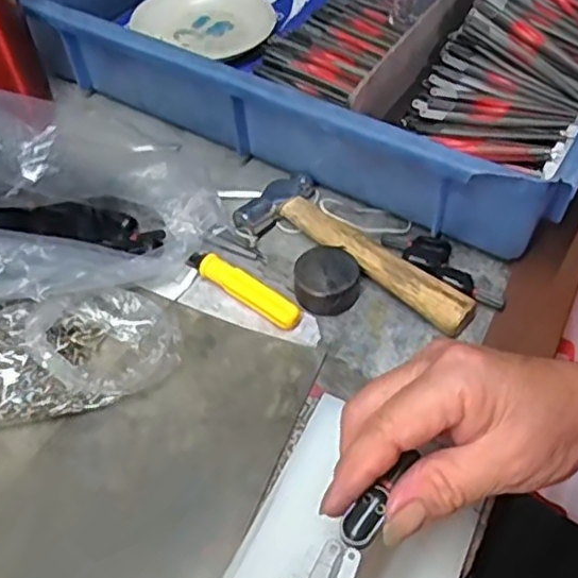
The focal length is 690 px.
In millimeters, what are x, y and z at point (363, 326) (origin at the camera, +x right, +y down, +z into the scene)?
(44, 22, 404)

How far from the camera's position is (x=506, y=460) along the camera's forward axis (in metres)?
0.257

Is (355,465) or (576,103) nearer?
(355,465)

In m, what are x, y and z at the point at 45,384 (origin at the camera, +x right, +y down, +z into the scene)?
(-0.124, 0.048, 0.367)

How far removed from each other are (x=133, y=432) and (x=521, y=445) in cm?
19.6

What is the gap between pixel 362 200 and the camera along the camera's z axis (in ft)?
1.513

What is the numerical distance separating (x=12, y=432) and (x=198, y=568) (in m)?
0.121

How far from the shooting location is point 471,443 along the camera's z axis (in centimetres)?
26.3

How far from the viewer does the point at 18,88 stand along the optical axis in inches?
19.17

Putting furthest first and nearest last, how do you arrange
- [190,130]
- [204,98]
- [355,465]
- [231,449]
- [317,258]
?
[190,130]
[204,98]
[317,258]
[231,449]
[355,465]

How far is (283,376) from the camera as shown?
386 mm

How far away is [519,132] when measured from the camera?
0.476 m

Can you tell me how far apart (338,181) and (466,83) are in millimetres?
128

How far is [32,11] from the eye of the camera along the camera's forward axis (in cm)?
48.2

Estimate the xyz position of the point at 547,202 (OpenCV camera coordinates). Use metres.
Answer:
(0.145, -0.048, 0.377)

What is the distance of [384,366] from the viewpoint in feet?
1.275

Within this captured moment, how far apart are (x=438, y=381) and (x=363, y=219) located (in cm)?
21.6

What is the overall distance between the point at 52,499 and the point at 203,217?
18.4cm

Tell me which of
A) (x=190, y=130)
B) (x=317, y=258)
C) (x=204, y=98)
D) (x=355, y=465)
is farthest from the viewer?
(x=190, y=130)

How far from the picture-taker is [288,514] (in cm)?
32.4

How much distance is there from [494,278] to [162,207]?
21.2 cm

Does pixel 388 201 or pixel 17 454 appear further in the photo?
pixel 388 201

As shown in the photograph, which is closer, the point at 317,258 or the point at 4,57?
the point at 317,258
